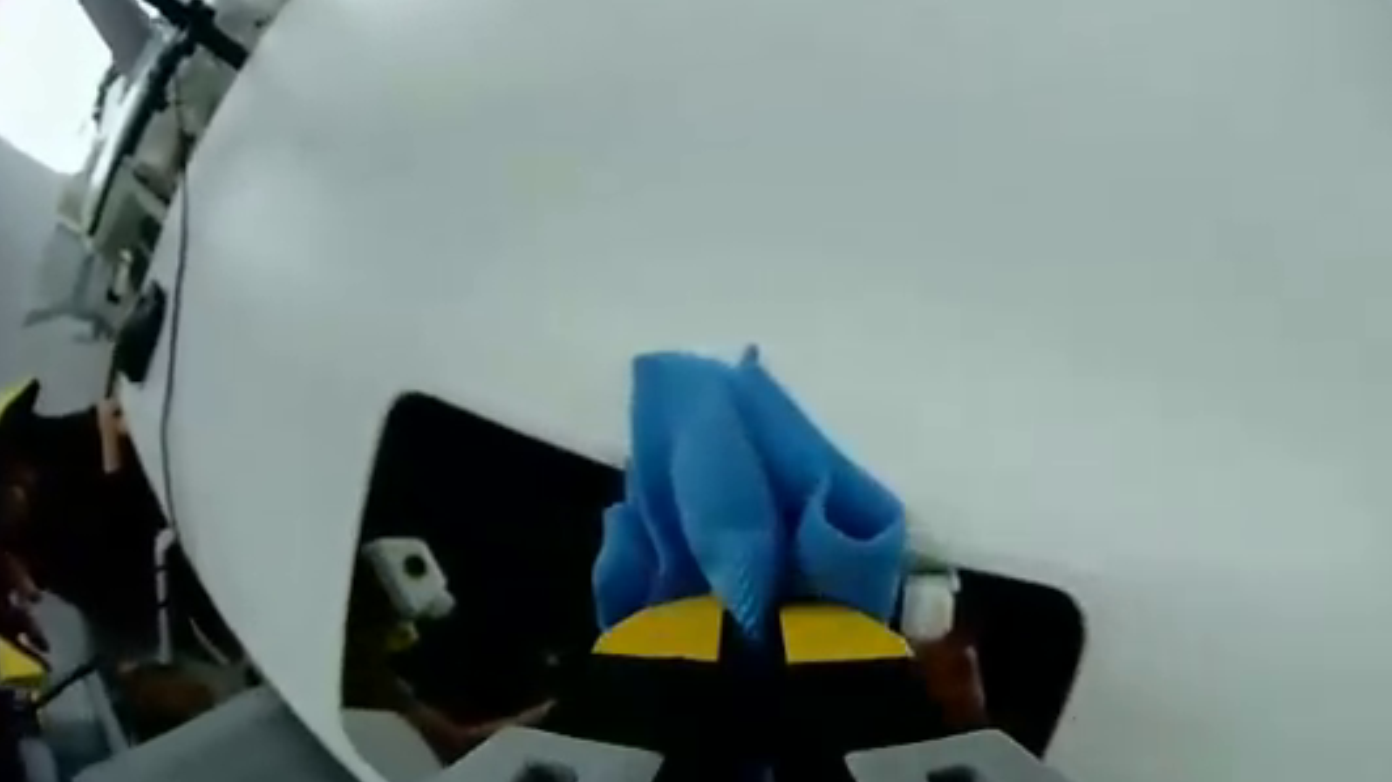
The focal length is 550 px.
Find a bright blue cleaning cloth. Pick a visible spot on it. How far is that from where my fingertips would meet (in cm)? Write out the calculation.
Where the fingertips would meet: pixel (770, 578), depth ≈ 12.8 cm
Bright blue cleaning cloth: pixel (744, 511), depth ≈ 11.0 cm
Forward = object depth − fingertip depth = 11.0 − 12.8 = -1.8 cm
Right of the fingertips ≈ -0.7 cm
Down from the fingertips ≈ -2.3 cm
Straight-line distance = √(forward² + right² + down²) = √((-1.8)² + (-0.7)² + (-2.3)²) = 3.0 cm
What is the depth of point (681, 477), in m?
0.12
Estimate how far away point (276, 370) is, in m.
0.21
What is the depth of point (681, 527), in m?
0.12
